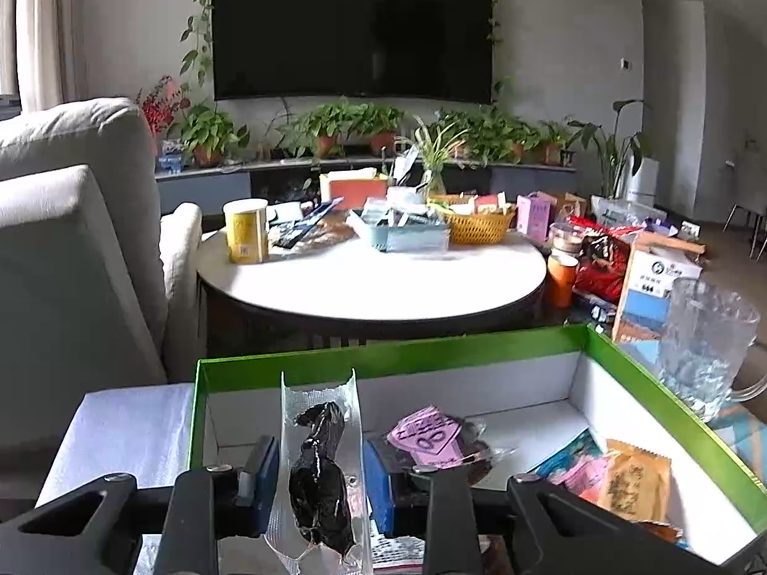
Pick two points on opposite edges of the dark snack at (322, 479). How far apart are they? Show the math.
Actual size ~ 1.9 cm
Opposite edges: (288, 483), (344, 478)
Size in pixels = sqrt((344 - 288)**2 + (483 - 478)**2) = 56 px
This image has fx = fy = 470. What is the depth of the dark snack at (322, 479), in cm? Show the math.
Depth = focal length * actual size / size in pixels = 470 * 1.9 / 56 = 15.9 cm
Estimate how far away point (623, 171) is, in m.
2.510
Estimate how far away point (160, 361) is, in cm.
73.4
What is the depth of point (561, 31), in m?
2.209
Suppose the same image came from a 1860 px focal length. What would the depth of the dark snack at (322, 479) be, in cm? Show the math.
Depth = focal length * actual size / size in pixels = 1860 * 1.9 / 56 = 63.1 cm
